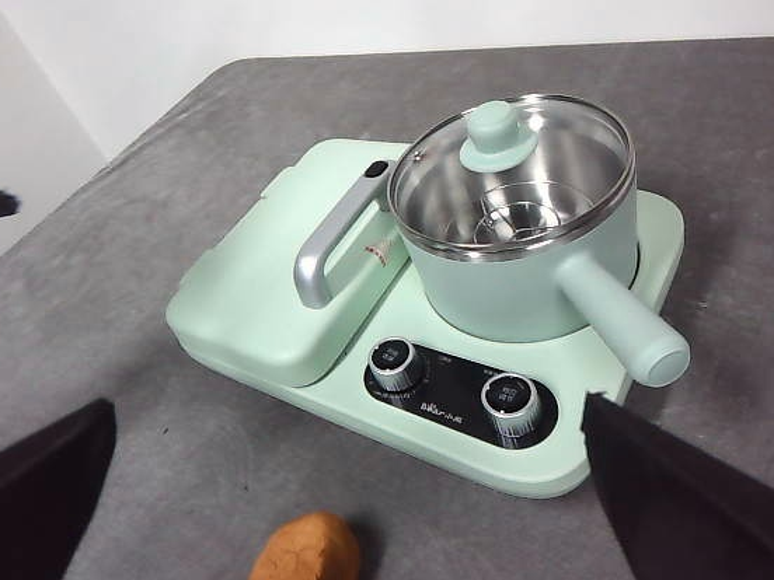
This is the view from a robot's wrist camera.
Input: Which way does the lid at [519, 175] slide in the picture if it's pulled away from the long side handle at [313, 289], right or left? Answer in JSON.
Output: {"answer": "right"}
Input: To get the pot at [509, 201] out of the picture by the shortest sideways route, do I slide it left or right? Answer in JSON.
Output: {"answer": "right"}
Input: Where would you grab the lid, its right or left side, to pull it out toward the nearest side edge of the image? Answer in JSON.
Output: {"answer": "right"}
